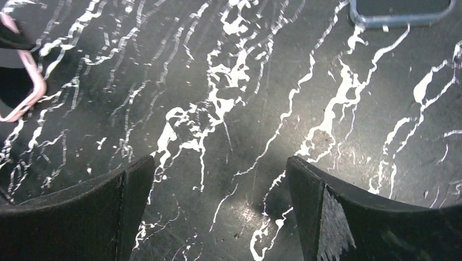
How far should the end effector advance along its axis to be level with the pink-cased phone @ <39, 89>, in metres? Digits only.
0.153
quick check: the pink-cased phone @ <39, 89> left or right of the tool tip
left
